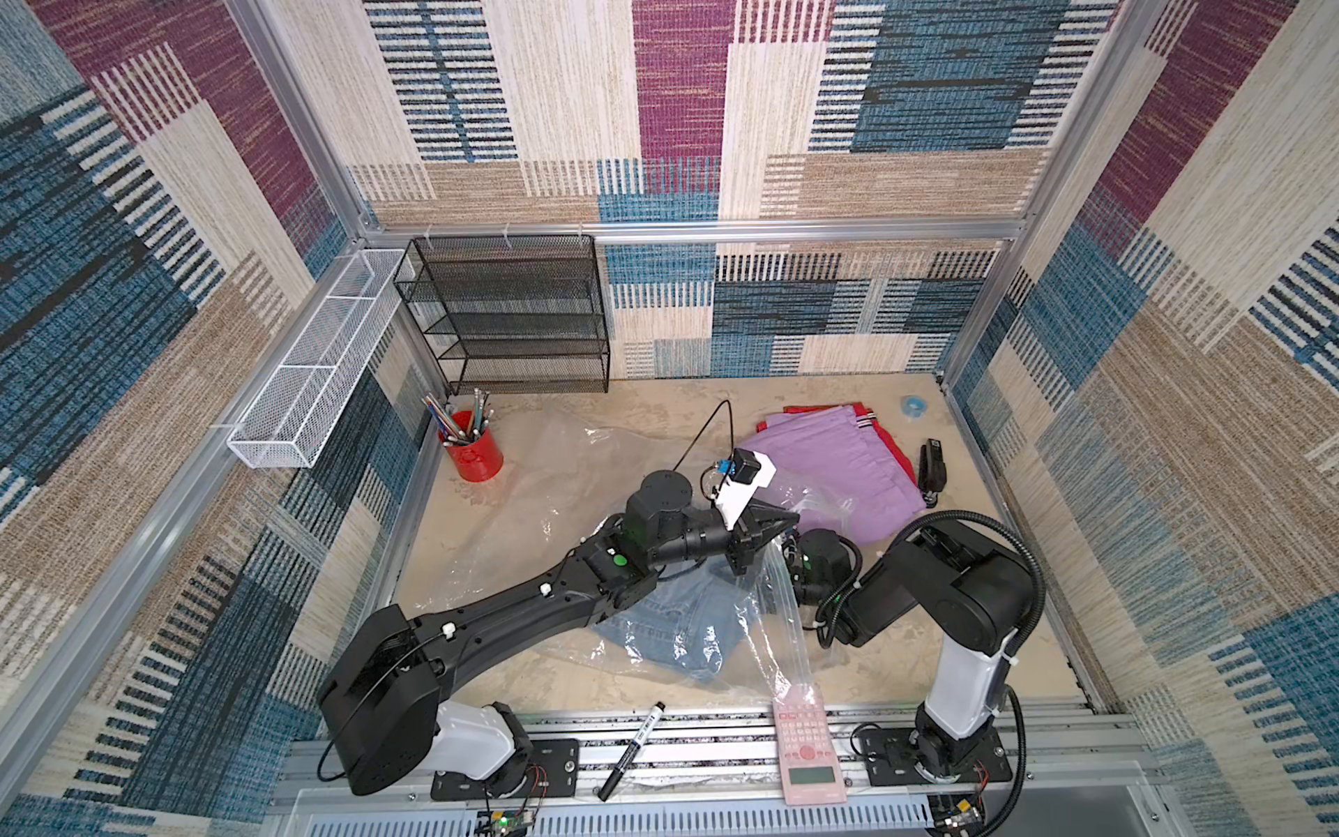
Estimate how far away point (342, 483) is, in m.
0.898
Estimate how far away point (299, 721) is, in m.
0.791
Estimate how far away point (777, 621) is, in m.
0.694
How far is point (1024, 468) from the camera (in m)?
1.013
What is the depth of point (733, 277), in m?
1.069
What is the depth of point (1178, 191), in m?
0.684
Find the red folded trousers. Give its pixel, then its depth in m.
(862, 413), 1.112 m
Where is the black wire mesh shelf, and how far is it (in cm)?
(508, 313), 111.8 cm
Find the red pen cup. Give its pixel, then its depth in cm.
(477, 458), 101.5 cm
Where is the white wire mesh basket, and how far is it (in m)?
(294, 413), 0.725 m
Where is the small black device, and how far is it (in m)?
(931, 480), 1.001 m
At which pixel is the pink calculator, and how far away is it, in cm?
(811, 767), 73.8 cm
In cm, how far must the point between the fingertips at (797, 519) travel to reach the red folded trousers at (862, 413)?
51.7
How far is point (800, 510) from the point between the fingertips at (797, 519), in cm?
1.3
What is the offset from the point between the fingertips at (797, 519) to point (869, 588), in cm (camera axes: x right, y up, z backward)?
8.8, -8.4, 1.2
